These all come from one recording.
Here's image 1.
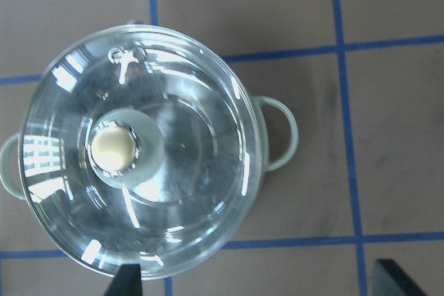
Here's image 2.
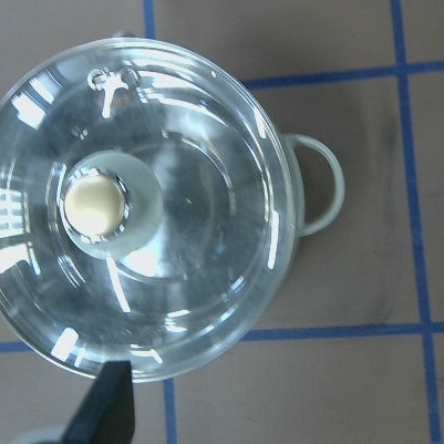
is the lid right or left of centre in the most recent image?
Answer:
left
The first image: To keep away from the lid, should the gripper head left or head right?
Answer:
right
